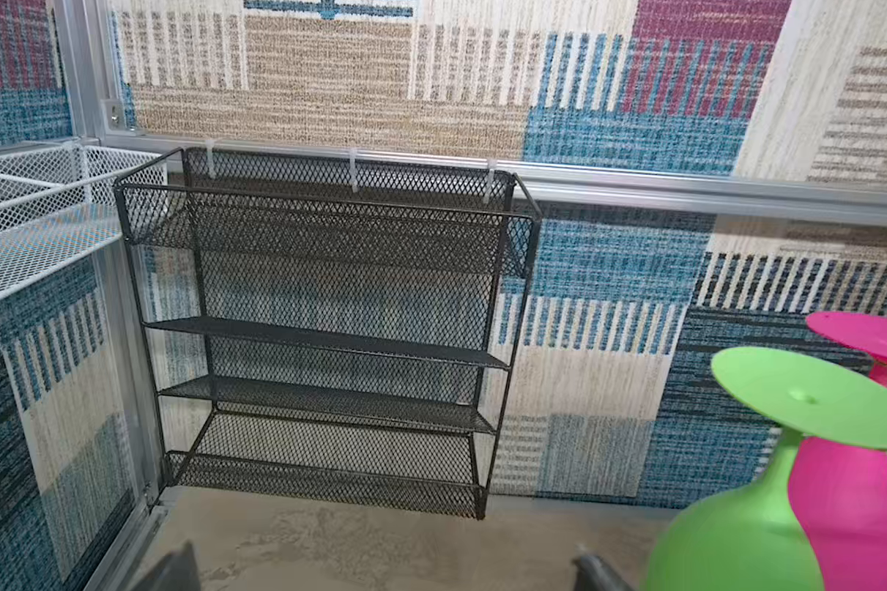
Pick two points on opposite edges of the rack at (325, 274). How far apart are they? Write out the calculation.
Physical size ≈ 44.9 cm
Edge pixels: (137, 305), (516, 347)
Size in the image = √((516 - 137)² + (347 - 305)²) = 381 px
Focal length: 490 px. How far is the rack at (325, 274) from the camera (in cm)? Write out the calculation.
Distance = focal length × physical size / size in the image = 490 × 44.9 / 381 = 57.7 cm
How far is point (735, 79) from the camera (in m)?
0.464
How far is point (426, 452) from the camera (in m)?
0.582
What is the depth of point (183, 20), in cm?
46.8
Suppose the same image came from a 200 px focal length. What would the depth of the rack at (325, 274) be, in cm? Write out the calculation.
Distance = focal length × physical size / size in the image = 200 × 44.9 / 381 = 23.6 cm
